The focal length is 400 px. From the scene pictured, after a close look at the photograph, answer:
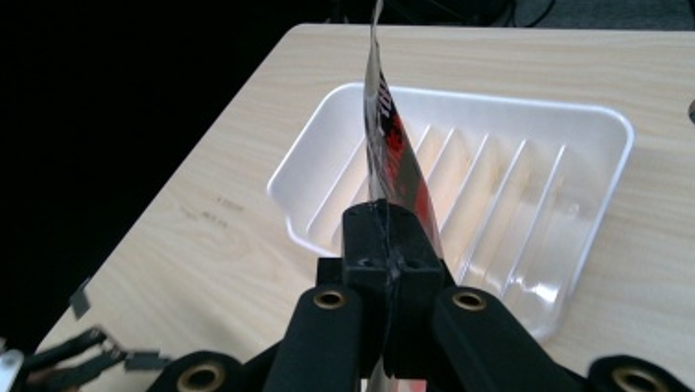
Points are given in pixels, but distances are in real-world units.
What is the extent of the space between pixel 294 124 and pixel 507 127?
0.942 feet

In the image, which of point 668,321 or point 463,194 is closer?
point 668,321

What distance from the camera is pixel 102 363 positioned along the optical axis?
0.933ft

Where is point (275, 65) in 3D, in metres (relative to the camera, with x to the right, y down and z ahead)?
(-0.109, -0.198, 0.607)

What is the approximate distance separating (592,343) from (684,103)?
209 millimetres

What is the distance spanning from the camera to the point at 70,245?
30.61 inches

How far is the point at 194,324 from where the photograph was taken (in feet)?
1.332

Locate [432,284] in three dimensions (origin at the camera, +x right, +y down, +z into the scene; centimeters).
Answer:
(1.6, 1.7, 7.5)

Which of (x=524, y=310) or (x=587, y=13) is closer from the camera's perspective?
(x=524, y=310)

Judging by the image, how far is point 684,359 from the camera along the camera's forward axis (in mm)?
241

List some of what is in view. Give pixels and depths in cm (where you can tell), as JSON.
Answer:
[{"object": "packet", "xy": [388, 140]}, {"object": "tray", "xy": [314, 157], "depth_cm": 35.9}]

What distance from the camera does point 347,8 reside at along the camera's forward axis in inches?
54.34

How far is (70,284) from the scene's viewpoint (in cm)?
78.5

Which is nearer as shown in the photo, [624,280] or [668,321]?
[668,321]

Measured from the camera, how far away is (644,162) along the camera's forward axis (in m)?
0.312

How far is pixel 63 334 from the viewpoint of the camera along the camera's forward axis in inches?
18.92

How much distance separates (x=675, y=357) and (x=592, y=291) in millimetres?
55

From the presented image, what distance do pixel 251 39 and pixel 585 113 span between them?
98.9 cm
